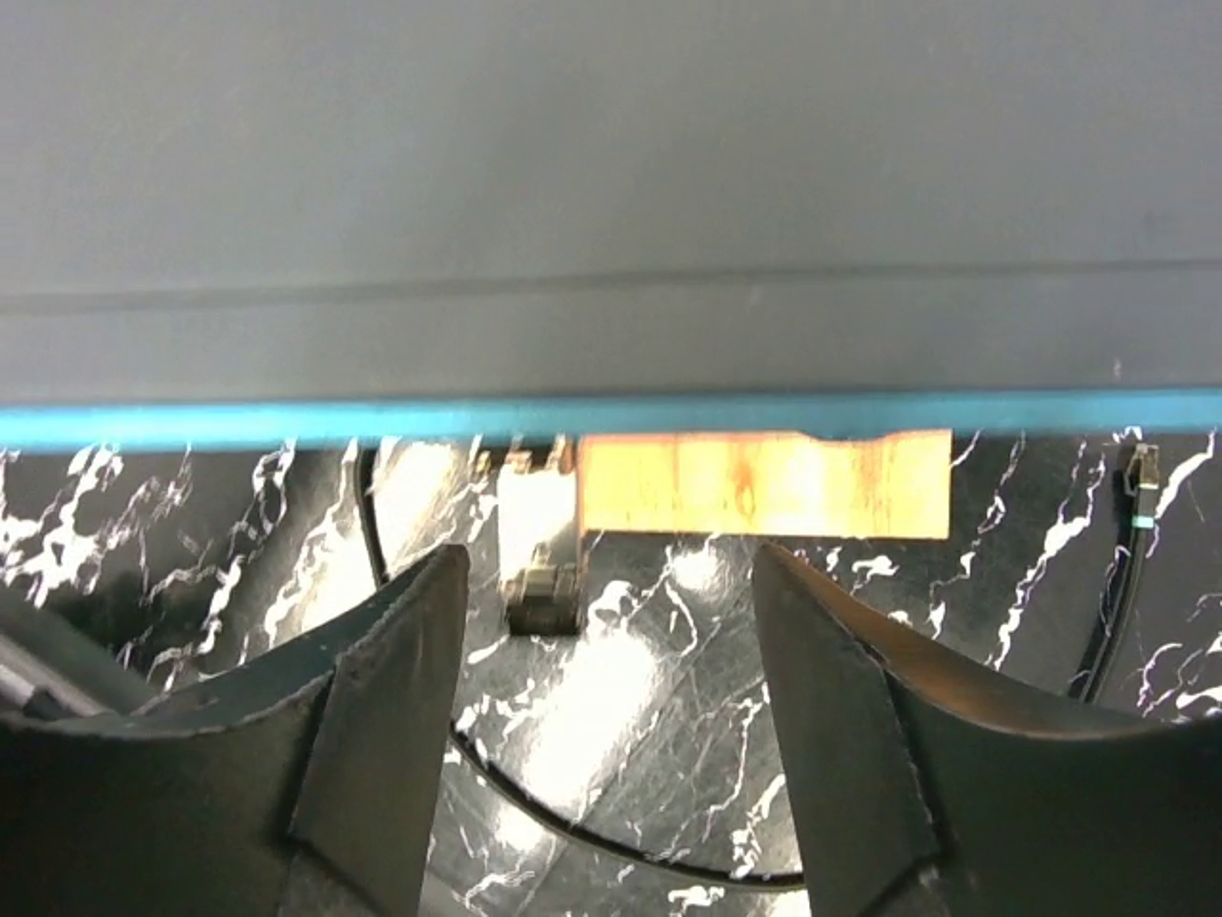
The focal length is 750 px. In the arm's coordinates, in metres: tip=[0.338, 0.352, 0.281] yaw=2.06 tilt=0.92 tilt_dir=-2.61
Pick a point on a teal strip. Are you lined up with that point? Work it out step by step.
Teal strip: pixel (611, 419)
Spot straight below the gripper: (643, 526)
Offset right in the image ≈ 0.005 m (measured in the arm's xy plane; from this camera angle, the point appears left of the landing spot)
Offset up in the image ≈ 0.024 m
Image right, in the arm's axes = (cos(yaw), sin(yaw)) = (cos(2.06), sin(2.06)) = (-0.470, 0.883)
Image up, in the arm's axes = (-sin(yaw), cos(yaw)) = (-0.883, -0.470)
Move = offset right · image right + offset up · image up = 0.005 · (-0.470, 0.883) + 0.024 · (-0.883, -0.470) = (-0.024, -0.007) m
Goal = tip + move = (0.338, 0.352) + (-0.024, -0.007) = (0.314, 0.345) m
Length of the move = √((-0.024)² + (-0.007)²) = 0.025 m
Lined up (within 0.02 m)? 0.025 ≥ 0.02, so no
